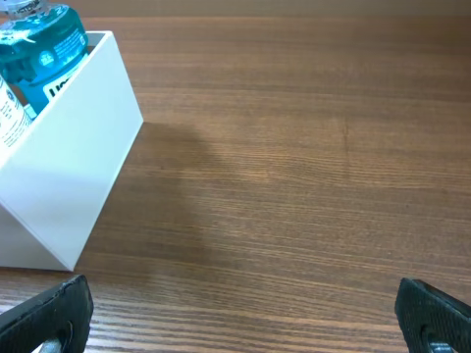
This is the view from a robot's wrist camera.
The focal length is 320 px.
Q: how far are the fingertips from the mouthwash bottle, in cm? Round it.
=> 23 centimetres
